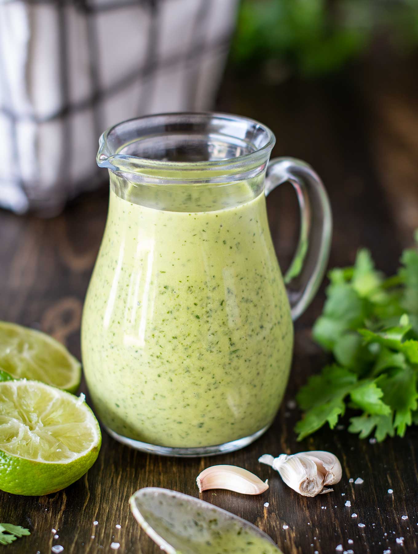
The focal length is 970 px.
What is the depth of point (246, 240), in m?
0.35
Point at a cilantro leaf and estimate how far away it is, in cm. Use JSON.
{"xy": [324, 399], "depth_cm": 39.1}
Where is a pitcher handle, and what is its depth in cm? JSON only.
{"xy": [309, 230], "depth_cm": 39.9}
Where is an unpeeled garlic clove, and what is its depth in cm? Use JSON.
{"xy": [307, 470], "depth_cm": 35.0}
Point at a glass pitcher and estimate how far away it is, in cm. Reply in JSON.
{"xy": [195, 285], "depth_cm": 33.9}
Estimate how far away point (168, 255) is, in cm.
33.9
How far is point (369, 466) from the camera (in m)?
0.37
